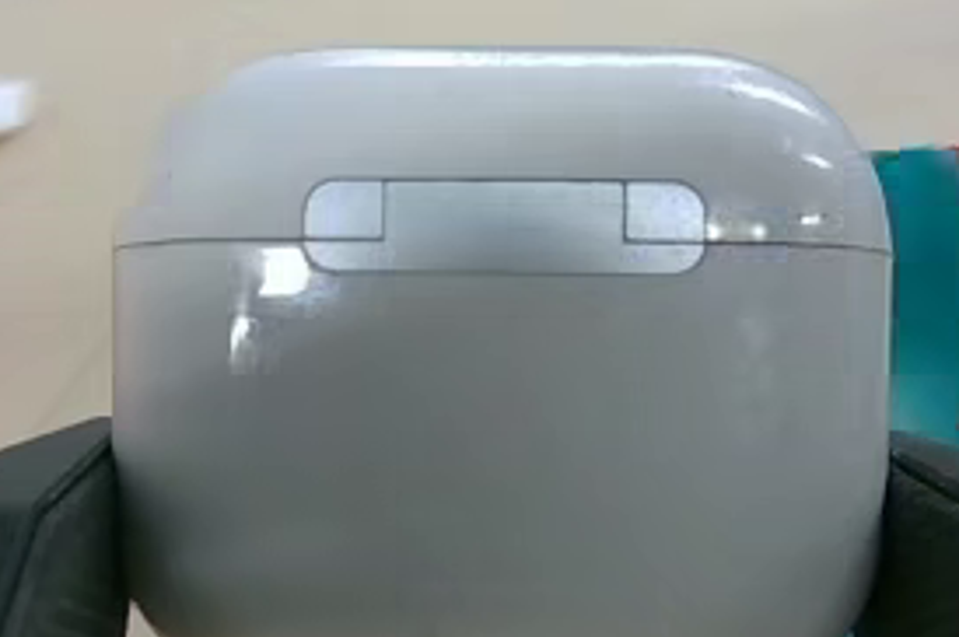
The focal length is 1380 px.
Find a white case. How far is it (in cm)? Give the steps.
Location: (502, 341)
Endpoints: (117, 379), (887, 379)
Span in the image = 887 − 117 = 770 px
Real span ≈ 5.1 cm
Depth = focal length × real span ÷ span in the image = 1380 × 5.1 ÷ 770 = 9.1 cm
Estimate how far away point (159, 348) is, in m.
0.091
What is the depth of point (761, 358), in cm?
8.7
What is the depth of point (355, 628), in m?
0.089
